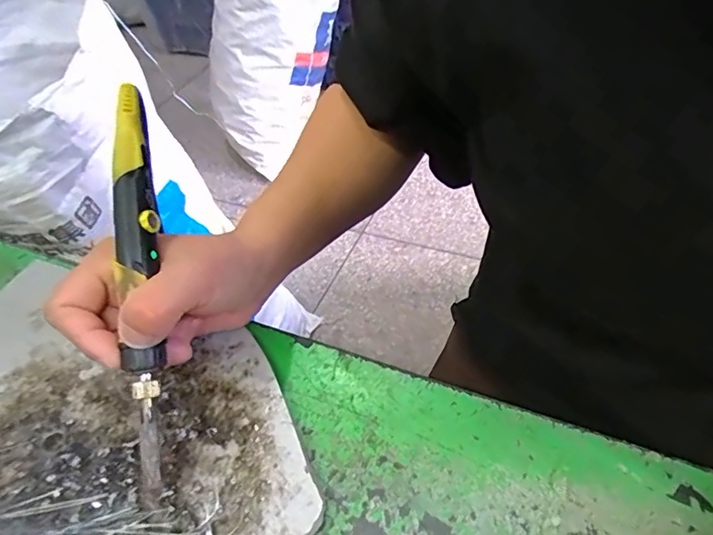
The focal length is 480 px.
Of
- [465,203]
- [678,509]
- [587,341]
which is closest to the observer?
[678,509]

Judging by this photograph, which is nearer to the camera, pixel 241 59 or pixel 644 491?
pixel 644 491

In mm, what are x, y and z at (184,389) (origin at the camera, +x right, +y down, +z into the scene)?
(-98, 70, 284)

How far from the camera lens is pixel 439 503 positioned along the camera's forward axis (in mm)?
230

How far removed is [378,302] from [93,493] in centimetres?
94.9

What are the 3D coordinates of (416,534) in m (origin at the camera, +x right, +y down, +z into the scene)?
(0.029, 0.127, 0.224)

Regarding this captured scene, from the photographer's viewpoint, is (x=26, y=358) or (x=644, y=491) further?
(x=26, y=358)

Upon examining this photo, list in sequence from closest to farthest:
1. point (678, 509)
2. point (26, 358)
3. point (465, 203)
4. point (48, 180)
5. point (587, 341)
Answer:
point (678, 509) < point (587, 341) < point (26, 358) < point (48, 180) < point (465, 203)

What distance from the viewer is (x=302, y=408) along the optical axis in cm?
27.6

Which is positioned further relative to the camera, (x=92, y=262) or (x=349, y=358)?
(x=349, y=358)

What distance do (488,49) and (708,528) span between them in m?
0.232

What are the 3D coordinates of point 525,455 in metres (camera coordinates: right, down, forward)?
(0.087, 0.096, 0.238)

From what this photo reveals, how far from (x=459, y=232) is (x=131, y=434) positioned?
1.128m

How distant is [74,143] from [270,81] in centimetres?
111.5

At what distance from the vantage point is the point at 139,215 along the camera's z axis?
0.245 meters

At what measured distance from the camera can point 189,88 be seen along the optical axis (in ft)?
7.569

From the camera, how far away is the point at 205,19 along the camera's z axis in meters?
2.057

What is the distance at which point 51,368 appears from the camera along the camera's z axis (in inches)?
12.18

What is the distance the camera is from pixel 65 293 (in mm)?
240

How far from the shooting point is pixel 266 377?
28.2 cm

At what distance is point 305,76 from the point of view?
149.9cm

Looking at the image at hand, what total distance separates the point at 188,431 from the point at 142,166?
0.140 m
